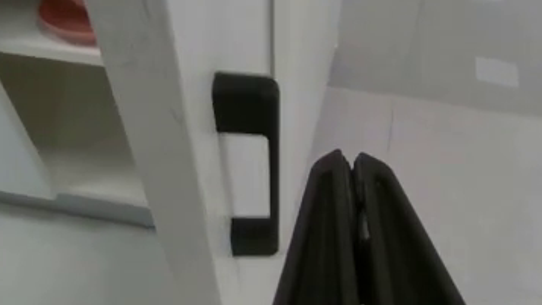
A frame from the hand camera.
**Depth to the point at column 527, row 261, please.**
Close to 83.0 cm.

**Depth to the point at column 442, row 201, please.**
Close to 93.9 cm.

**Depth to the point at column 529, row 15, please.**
Close to 102.9 cm.

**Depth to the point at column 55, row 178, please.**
Close to 86.3 cm.

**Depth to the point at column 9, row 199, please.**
Close to 100.6 cm.

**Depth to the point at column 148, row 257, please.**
Close to 89.0 cm.

